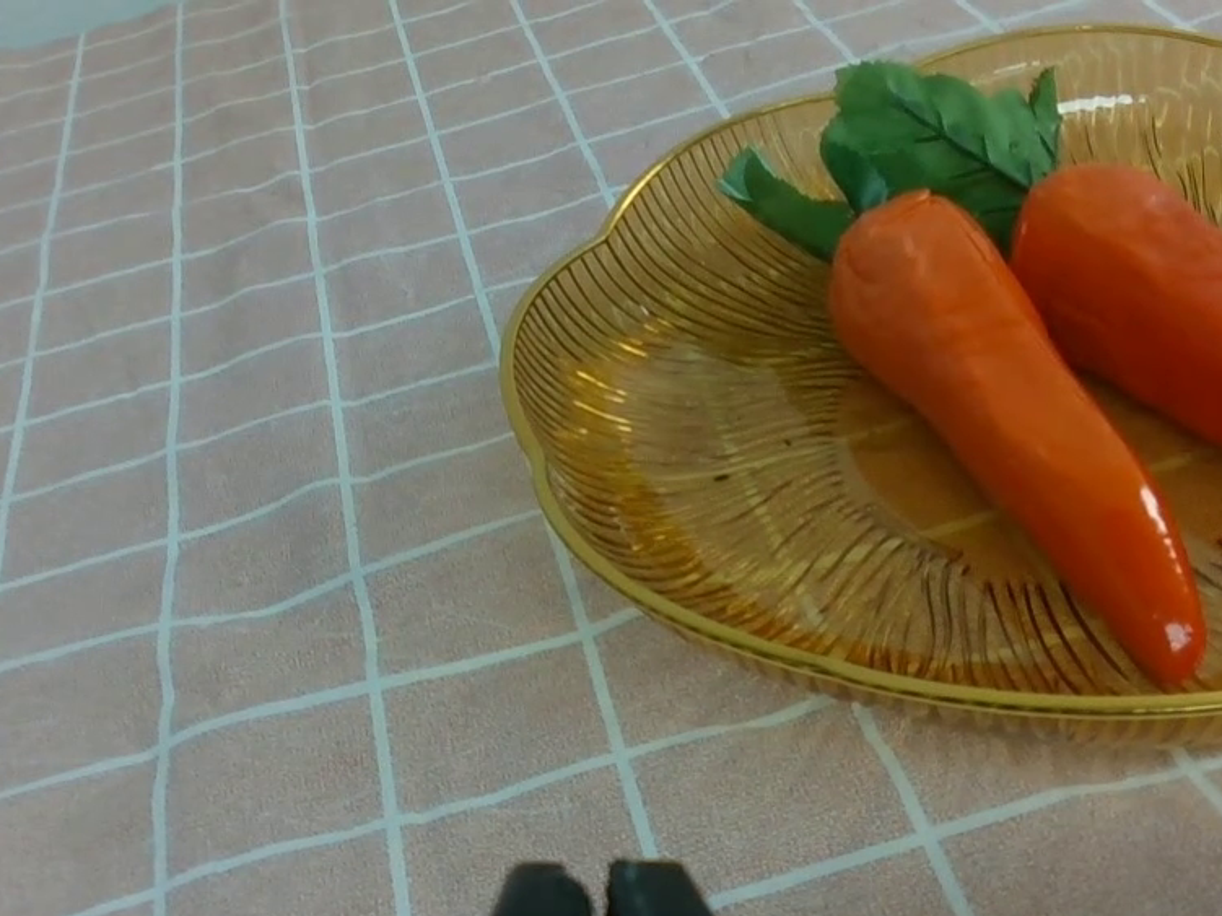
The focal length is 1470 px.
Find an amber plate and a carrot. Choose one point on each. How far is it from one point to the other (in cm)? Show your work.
Amber plate: at (759, 498), depth ≈ 33.9 cm
Carrot: at (939, 331), depth ≈ 31.4 cm
Gap across the image ≈ 4.9 cm
Depth gap = 33.9 - 31.4 = 2.5 cm
Total distance = sqrt(gap across the image^2 + depth gap^2) = sqrt(4.9^2 + 2.5^2) = 5.5 cm
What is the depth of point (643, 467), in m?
0.35
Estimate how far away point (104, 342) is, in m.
0.47
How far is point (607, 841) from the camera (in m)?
0.28
